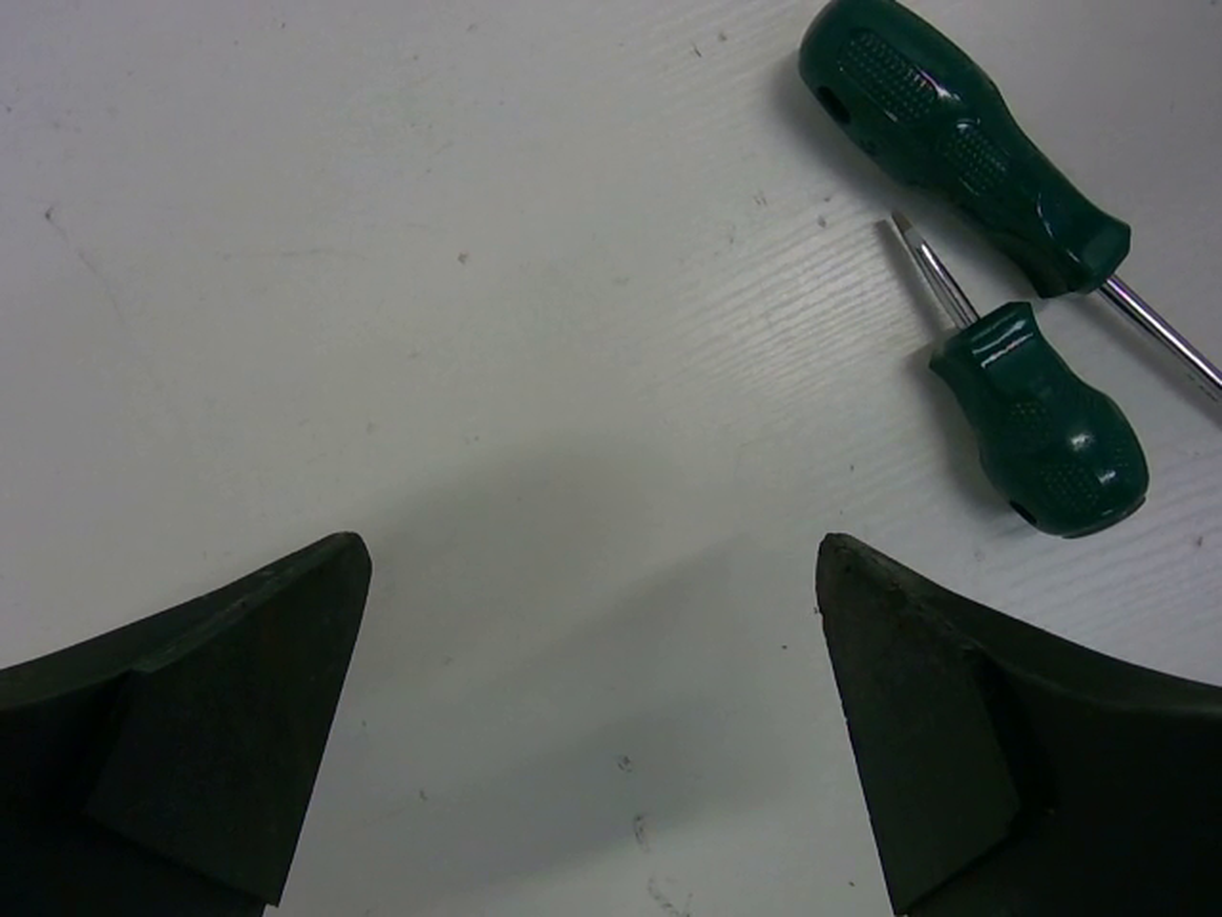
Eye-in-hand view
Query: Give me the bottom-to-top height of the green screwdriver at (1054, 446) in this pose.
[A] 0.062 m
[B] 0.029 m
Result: B
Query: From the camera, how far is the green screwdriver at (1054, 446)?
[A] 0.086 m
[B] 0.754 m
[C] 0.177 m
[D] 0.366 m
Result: C
